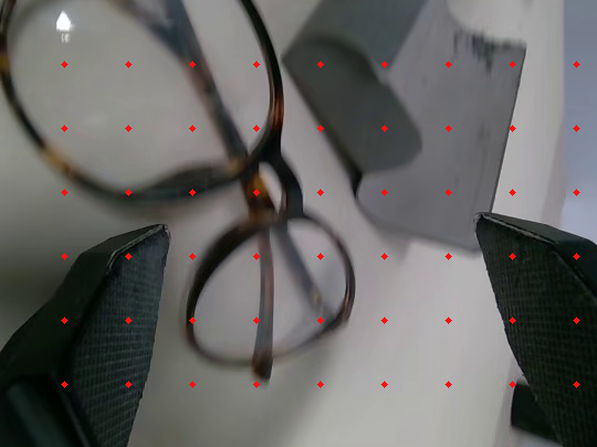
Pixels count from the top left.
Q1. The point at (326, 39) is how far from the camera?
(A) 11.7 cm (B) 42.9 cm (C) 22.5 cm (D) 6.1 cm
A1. (A) 11.7 cm

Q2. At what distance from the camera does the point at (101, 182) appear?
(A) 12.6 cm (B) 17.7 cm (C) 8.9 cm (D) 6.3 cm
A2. (C) 8.9 cm

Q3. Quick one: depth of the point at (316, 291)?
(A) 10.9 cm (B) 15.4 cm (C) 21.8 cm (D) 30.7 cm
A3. (B) 15.4 cm

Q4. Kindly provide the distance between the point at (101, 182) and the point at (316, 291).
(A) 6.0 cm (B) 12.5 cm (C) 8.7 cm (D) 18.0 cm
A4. (C) 8.7 cm

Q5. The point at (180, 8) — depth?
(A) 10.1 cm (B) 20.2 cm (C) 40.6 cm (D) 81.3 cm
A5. (A) 10.1 cm

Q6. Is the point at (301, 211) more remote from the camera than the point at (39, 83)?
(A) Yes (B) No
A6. (A) Yes

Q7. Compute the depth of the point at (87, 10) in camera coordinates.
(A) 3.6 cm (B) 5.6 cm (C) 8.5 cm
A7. (C) 8.5 cm

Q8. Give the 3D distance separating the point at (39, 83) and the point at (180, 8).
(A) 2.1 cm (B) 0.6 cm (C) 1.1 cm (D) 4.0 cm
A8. (D) 4.0 cm

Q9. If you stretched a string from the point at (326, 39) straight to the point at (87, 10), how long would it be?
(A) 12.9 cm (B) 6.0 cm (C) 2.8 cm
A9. (B) 6.0 cm

